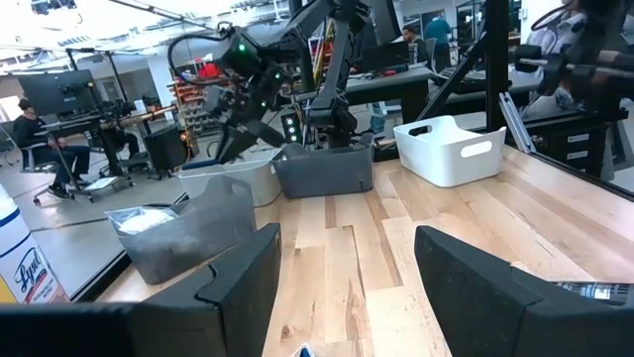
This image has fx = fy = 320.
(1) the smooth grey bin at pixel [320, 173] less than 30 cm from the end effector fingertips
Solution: nope
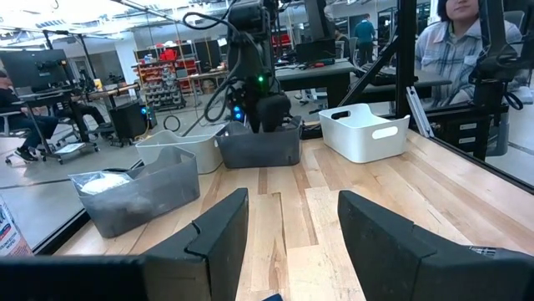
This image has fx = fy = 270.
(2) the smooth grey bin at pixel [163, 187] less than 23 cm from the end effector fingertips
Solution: nope
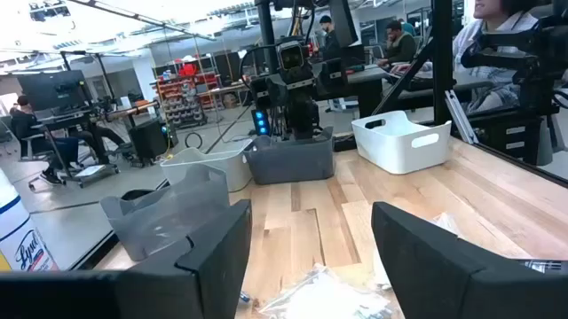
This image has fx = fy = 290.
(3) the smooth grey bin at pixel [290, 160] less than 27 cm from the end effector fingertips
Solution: nope
